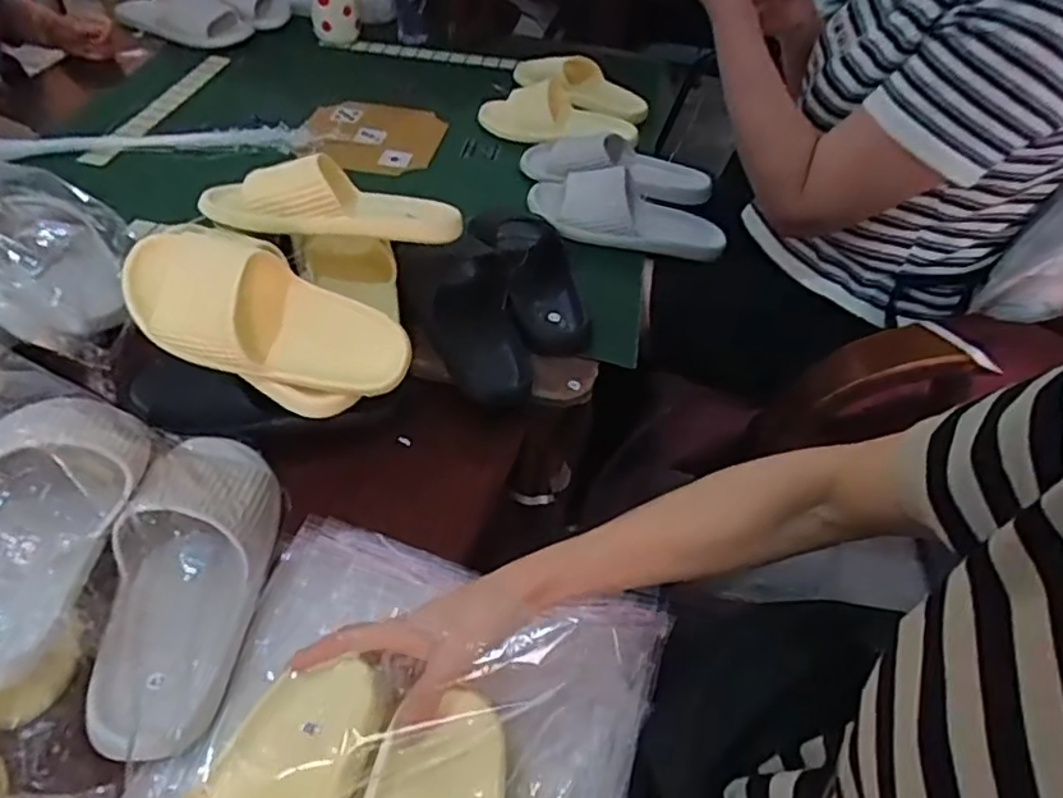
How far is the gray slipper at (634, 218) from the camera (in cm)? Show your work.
Opposite edges: (526, 202), (724, 233)
True size parallel to the image plane ≈ 26.1 cm
Size in the image = sqrt((724 - 526)^2 + (233 - 202)^2) = 200 px
Focal length ≈ 720 px
Distance = focal length * true size / size in the image = 720 * 26.1 / 200 = 94.0 cm
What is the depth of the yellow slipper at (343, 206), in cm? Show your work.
Opposite edges: (197, 201), (463, 218)
True size parallel to the image plane ≈ 25.9 cm
Size in the image = sqrt((463 - 197)^2 + (218 - 201)^2) = 267 px
Distance = focal length * true size / size in the image = 720 * 25.9 / 267 = 69.8 cm
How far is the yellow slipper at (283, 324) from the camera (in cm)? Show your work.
Opposite edges: (120, 276), (411, 349)
True size parallel to the image plane ≈ 26.0 cm
Size in the image = sqrt((411 - 120)^2 + (349 - 276)^2) = 300 px
Distance = focal length * true size / size in the image = 720 * 26.0 / 300 = 62.4 cm
